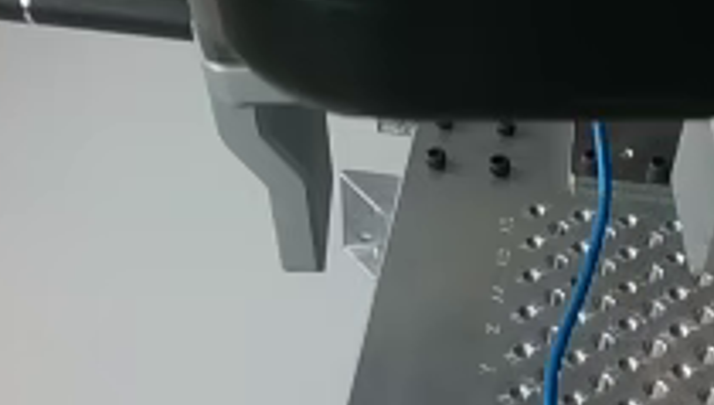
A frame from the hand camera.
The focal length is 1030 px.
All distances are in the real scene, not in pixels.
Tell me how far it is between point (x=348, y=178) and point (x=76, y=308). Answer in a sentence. Point (x=76, y=308) lies at a distance from point (x=348, y=178) of about 3.1 feet.
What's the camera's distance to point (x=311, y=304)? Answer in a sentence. From the look of it, point (x=311, y=304) is 4.5 feet from the camera.
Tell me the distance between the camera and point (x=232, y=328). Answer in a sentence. Point (x=232, y=328) lies at roughly 4.4 feet from the camera.
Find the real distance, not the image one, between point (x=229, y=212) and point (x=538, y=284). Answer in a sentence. The distance separating point (x=229, y=212) and point (x=538, y=284) is roughly 3.6 feet.
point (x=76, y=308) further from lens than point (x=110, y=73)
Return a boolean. false
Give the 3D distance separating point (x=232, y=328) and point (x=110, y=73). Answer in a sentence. In the real scene, point (x=232, y=328) and point (x=110, y=73) are separated by 1.9 feet, point to point.
